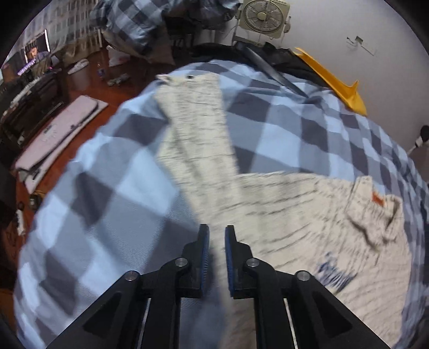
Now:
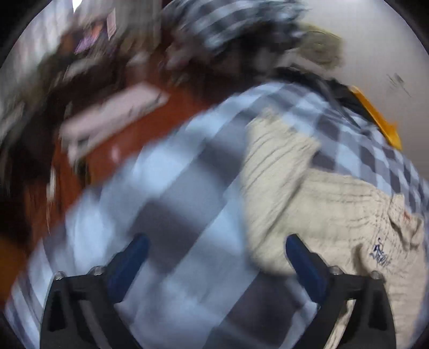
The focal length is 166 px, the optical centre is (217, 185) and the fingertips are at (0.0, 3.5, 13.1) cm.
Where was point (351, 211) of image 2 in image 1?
[278, 225]
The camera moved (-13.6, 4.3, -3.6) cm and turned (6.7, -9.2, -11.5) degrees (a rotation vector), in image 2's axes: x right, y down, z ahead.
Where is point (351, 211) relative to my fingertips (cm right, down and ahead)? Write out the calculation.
Same point in image 1: (278, 225)
Lens distortion: too large to triangulate
Estimated depth: about 19.0 cm
Right of the camera: about 20.5 cm
Down from the camera: about 3.9 cm
From the fingertips = (right, down, depth) - fingertips = (20.5, 3.9, 19.0) - (0.0, 3.5, 13.1) = (20.5, 0.4, 5.9) cm
Would the fingertips close on that exact spot? no
